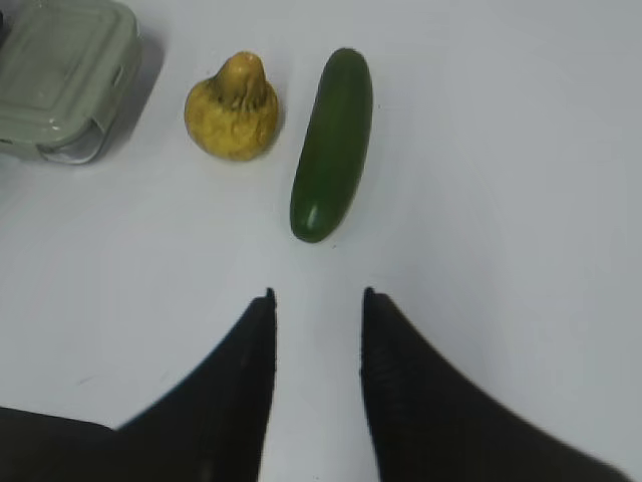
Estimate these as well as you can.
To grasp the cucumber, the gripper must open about 1.9 in.
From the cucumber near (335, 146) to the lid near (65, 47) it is 8.5 in.
